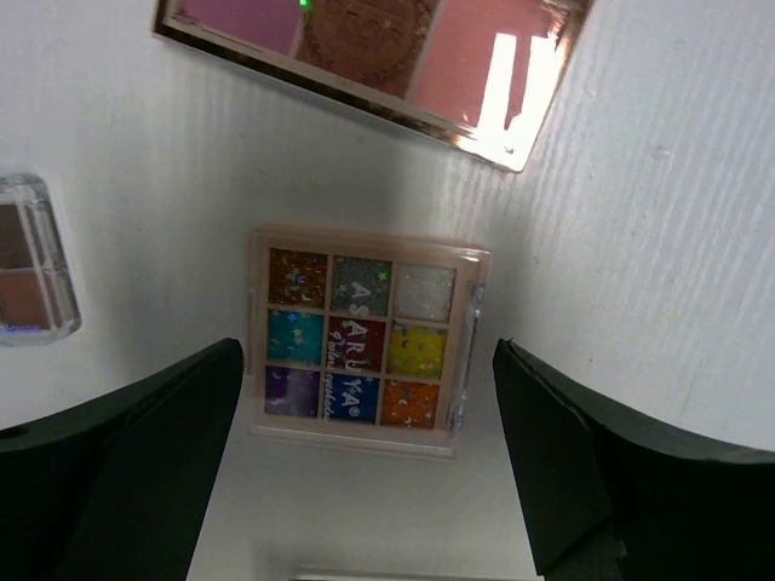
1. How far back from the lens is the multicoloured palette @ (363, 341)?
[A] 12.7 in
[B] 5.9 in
B
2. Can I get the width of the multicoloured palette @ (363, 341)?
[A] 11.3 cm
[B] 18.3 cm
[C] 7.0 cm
C
